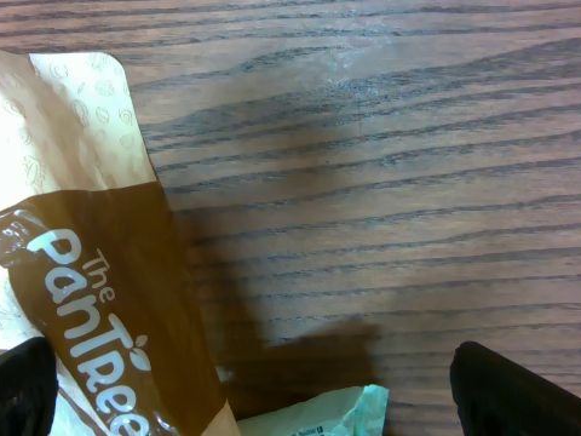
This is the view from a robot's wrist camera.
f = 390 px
<question>Could you tell me the side and height adjustment to line the gripper up with the packet located at [32, 250]?</question>
<answer>Left 52 mm and up 28 mm.</answer>
